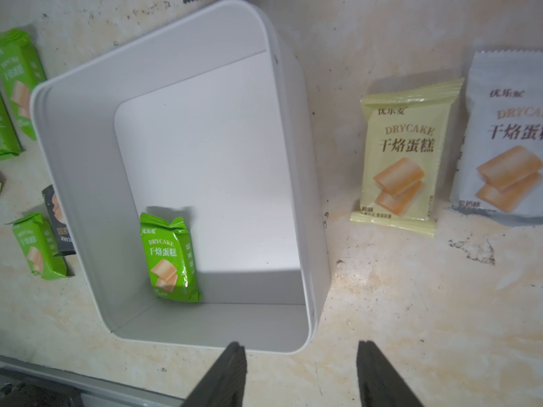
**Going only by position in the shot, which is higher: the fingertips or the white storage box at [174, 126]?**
the white storage box at [174, 126]

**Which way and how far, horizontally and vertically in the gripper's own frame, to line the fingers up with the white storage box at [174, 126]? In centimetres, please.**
10.8 centimetres to the left / 6.3 centimetres up

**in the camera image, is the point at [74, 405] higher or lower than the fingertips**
lower

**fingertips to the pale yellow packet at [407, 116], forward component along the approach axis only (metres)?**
0.082 metres

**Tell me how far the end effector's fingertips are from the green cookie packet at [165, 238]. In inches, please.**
6.3 inches

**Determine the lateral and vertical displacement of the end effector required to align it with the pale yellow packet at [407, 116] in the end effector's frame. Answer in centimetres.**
6.1 centimetres to the right / 7.5 centimetres up

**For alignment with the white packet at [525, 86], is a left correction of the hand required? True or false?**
false

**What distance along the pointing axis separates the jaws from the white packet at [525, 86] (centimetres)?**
7.2 centimetres

